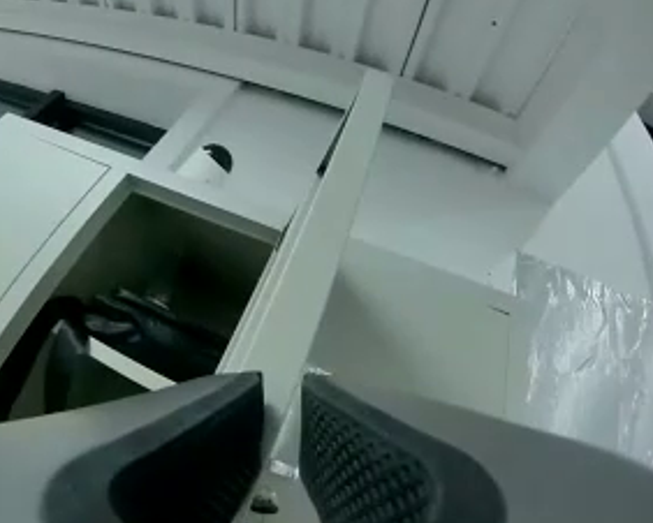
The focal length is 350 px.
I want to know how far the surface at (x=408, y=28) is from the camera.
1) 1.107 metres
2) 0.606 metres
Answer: 1
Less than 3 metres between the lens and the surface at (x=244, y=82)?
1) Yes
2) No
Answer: 1
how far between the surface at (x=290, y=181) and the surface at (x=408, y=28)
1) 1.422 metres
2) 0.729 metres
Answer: 2
